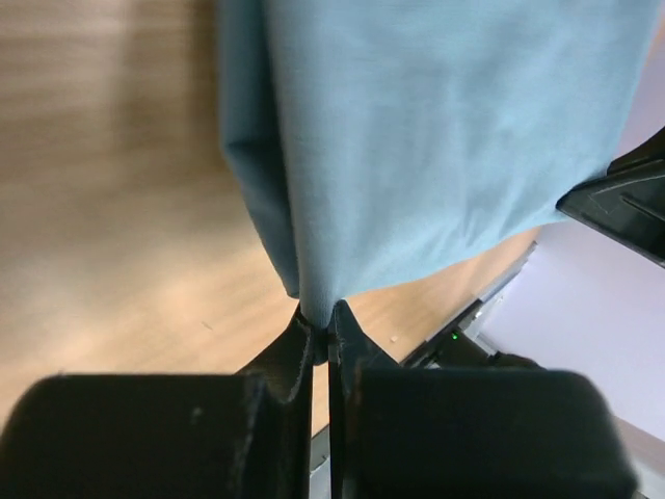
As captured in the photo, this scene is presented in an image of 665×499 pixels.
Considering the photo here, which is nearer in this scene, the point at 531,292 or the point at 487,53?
the point at 487,53

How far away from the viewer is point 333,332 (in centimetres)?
10.8

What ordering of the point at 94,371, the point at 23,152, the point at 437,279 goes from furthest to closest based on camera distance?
the point at 437,279 > the point at 94,371 > the point at 23,152

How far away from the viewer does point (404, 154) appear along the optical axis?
0.546 feet

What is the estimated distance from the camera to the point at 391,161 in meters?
0.163

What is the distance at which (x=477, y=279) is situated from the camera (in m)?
0.568

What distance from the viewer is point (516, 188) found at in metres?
0.220

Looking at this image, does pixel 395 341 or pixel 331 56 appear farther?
pixel 395 341

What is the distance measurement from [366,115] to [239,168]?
49 mm

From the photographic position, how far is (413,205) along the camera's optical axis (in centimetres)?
18.1

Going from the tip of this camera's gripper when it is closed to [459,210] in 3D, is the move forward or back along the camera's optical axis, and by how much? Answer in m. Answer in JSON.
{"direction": "forward", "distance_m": 0.054}

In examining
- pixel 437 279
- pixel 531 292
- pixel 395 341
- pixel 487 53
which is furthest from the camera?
pixel 531 292

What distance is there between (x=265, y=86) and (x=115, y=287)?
80 mm

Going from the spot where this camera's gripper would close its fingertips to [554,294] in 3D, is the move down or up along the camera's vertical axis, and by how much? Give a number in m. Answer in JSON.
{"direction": "down", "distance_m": 0.066}

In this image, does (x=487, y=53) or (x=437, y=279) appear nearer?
(x=487, y=53)

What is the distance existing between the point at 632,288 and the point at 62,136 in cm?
82.9

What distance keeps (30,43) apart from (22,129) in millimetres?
18

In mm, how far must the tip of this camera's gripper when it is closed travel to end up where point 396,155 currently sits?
65

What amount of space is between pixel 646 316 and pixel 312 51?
2.638ft

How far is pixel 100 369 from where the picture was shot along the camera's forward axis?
0.149 meters

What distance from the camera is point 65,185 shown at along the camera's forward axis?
10.2 centimetres

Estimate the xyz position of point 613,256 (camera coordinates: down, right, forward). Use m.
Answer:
(0.008, 0.478, 0.689)

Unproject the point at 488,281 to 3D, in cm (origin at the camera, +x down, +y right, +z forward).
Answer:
(4.7, 24.9, 65.4)

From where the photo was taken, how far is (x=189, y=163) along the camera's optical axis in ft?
0.407

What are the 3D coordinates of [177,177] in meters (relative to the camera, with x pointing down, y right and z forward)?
(-0.023, -0.048, 0.124)

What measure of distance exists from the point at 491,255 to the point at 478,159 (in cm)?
37.4

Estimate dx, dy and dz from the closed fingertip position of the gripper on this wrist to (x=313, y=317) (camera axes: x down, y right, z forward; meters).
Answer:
(0.001, -0.003, -0.031)
